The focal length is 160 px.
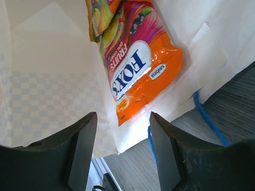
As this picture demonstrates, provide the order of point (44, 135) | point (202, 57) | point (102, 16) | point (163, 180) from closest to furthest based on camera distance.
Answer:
1. point (163, 180)
2. point (202, 57)
3. point (102, 16)
4. point (44, 135)

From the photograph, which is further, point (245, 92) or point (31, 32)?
point (31, 32)

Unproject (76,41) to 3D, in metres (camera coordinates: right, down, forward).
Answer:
(-0.104, -0.120, 0.334)

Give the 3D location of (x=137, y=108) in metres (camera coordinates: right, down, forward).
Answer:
(0.015, 0.013, 0.191)

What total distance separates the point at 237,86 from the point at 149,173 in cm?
15.3

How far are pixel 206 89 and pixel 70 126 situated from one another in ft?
0.356

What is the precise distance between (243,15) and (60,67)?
286 millimetres

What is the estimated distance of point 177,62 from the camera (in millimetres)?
141

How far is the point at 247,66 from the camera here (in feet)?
0.333

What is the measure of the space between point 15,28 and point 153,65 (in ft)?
0.874

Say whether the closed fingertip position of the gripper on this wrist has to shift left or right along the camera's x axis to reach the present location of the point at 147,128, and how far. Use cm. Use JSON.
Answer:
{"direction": "right", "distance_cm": 2.9}

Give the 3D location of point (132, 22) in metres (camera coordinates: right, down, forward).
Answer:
(0.008, -0.081, 0.169)

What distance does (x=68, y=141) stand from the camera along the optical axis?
0.080 meters

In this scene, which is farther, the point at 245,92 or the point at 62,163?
the point at 245,92

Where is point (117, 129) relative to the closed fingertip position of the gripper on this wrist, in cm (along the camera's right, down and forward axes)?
(-1.2, 3.6, 11.4)

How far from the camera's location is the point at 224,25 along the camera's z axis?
11.0 centimetres

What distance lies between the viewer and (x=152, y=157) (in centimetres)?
19.8

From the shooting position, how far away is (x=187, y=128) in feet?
0.485

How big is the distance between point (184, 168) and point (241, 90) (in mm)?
76

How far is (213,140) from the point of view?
4.98 inches

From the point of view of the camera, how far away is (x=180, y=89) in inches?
5.90

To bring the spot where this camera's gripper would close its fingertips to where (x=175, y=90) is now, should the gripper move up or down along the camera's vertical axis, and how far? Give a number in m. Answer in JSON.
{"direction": "up", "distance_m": 0.024}

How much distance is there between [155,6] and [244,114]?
5.25 inches

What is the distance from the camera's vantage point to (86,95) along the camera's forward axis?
0.297 m

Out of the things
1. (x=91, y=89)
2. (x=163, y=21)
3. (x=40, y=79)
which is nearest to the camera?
(x=163, y=21)

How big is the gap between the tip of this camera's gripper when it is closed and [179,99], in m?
0.057
